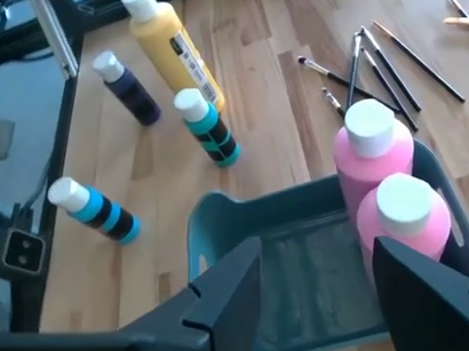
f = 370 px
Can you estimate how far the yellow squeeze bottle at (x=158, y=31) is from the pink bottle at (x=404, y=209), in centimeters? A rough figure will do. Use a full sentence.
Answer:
Measured point to point, the pink bottle at (x=404, y=209) and the yellow squeeze bottle at (x=158, y=31) are 30 cm apart.
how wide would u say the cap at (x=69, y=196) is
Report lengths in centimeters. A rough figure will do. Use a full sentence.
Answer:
Width-wise, the cap at (x=69, y=196) comes in at 3 cm.
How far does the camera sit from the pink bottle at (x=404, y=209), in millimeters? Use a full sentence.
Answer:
In camera coordinates, the pink bottle at (x=404, y=209) has a depth of 175 mm.
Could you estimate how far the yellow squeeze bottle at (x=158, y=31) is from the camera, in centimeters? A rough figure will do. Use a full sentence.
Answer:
From where the picture was taken, the yellow squeeze bottle at (x=158, y=31) is about 36 cm away.
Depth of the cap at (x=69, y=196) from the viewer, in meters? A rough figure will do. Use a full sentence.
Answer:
In this image, the depth of the cap at (x=69, y=196) is roughly 0.33 m.
